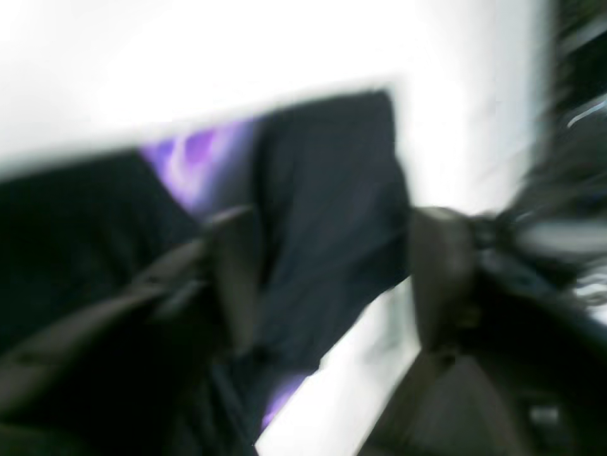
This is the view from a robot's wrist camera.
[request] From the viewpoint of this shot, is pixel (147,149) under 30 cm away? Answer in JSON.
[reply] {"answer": true}
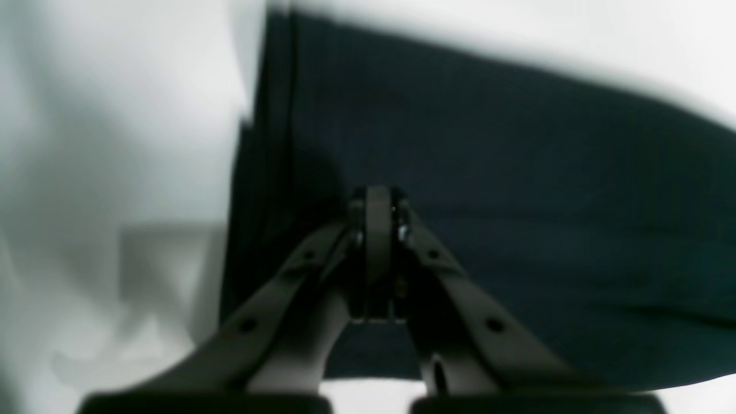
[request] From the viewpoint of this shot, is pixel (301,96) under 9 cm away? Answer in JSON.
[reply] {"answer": false}
